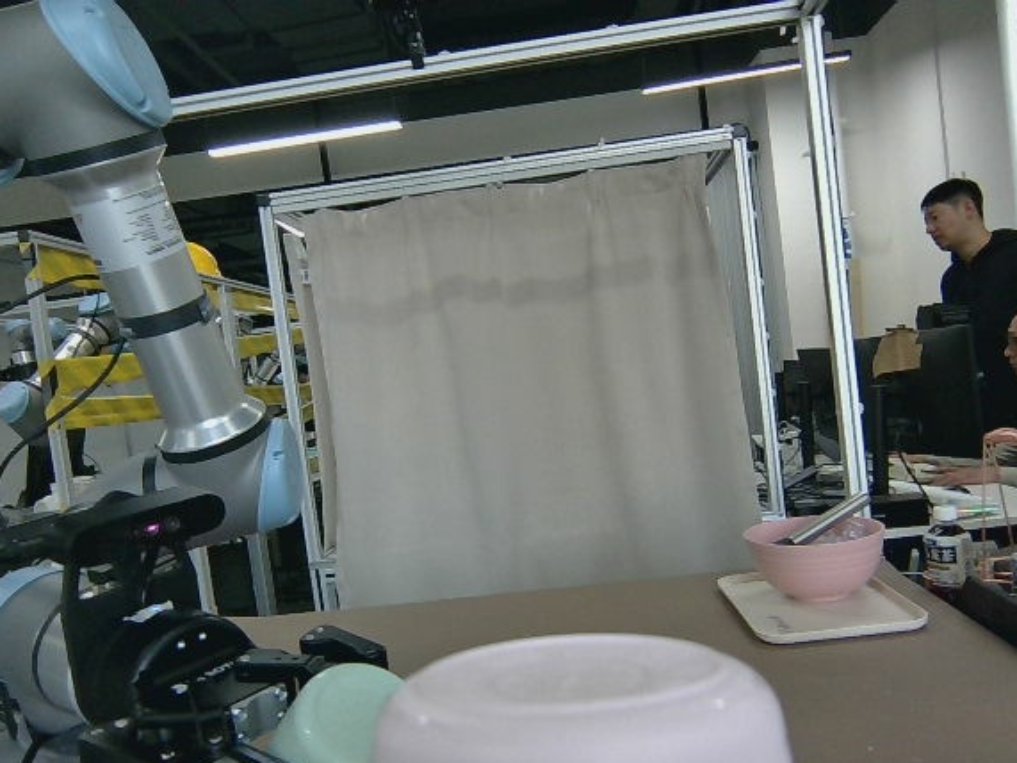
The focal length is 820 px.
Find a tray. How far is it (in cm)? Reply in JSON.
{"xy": [875, 610], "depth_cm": 111.2}
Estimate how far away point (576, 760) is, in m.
0.089
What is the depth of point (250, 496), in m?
0.835
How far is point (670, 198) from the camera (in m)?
1.981
